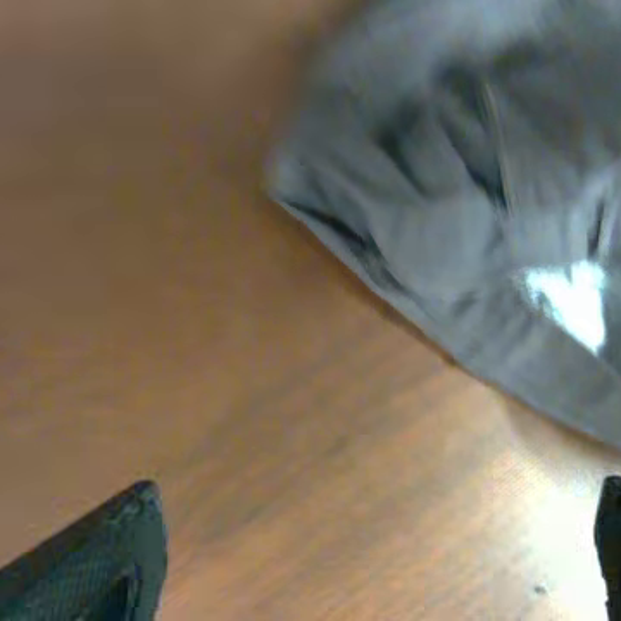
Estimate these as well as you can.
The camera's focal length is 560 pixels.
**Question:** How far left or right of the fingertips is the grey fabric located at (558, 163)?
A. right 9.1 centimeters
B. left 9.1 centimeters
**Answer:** A.

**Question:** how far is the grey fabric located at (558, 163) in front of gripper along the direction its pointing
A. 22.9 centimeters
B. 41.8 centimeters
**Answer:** A.

